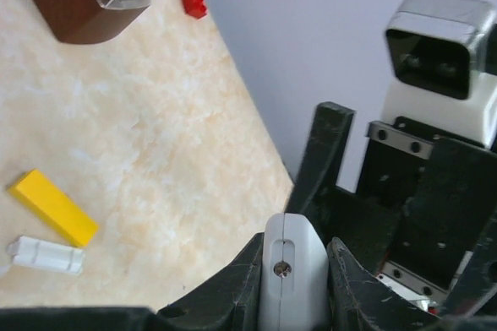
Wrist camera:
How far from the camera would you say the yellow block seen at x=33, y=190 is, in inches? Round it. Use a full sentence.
Measured from the camera, the yellow block seen at x=33, y=190 is 12 inches away.
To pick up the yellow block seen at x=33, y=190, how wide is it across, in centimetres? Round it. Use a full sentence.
The width of the yellow block seen at x=33, y=190 is 3 centimetres.
